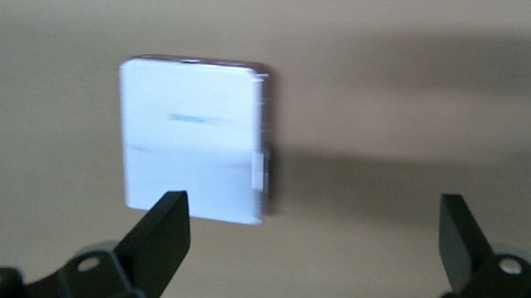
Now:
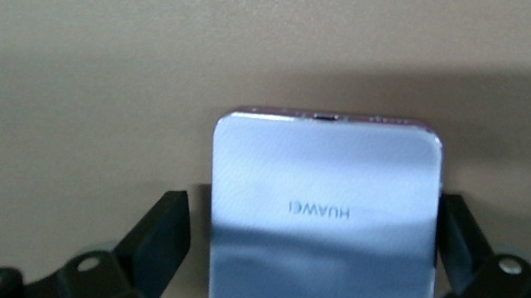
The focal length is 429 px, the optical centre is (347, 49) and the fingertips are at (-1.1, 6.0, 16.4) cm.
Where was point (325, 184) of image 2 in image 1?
[188, 102]
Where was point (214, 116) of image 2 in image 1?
[128, 61]
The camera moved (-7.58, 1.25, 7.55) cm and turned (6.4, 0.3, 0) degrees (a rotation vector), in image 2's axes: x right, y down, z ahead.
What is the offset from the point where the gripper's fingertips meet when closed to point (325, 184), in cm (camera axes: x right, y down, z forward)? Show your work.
Match in image 1: (188, 102)
Lens distortion: small
Corrected for the turn = (188, 102) rotated by (-6.4, -0.3, 0) degrees = (182, 152)
Disparity in x = 182 - 325 = -143 px
Pixels from centre = 182 - 347 = -165 px
Depth = (focal length * move right - pixels from centre * move ahead) / disparity = (429 * (-7.58) - (-165) * 7.55) / (-143) = (-3251.82 - (-1245.75)) / (-143) = -2006.07 / (-143) = 14.0 cm
Right of the camera = (x - centre x) * depth / focal length = (325 - 347) * 14.0 / 429 = -0.7 cm
Down from the camera = (y - centre y) * depth / focal length = (184 - 49) * 14.0 / 429 = 4.4 cm
Offset = (right, down, depth) - fingertips = (-0.7, 4.4, 14.0) - (-1.1, 6.0, 16.4) = (0.4, -1.6, -2.4) cm
Between the fingers? no
